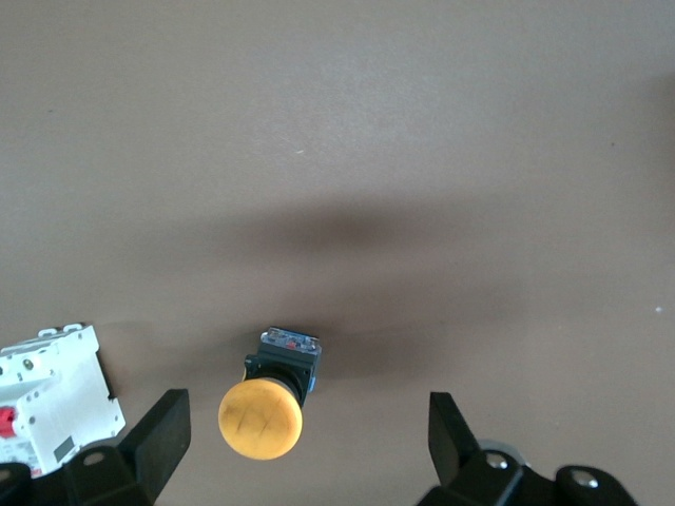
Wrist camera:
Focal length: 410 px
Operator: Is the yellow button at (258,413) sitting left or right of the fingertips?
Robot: left
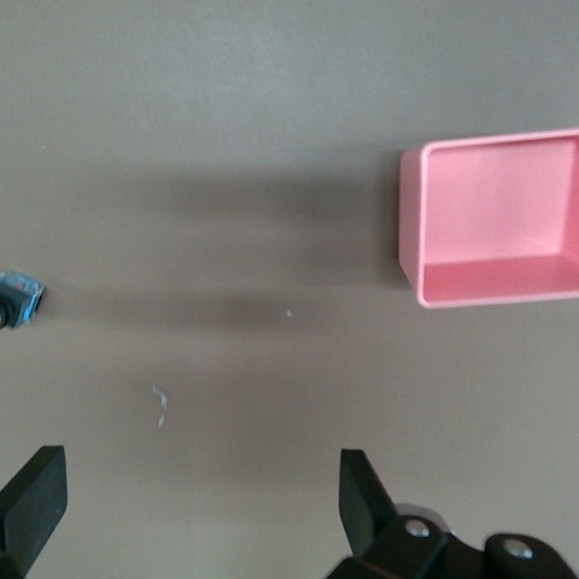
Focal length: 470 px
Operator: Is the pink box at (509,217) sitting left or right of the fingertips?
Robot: right
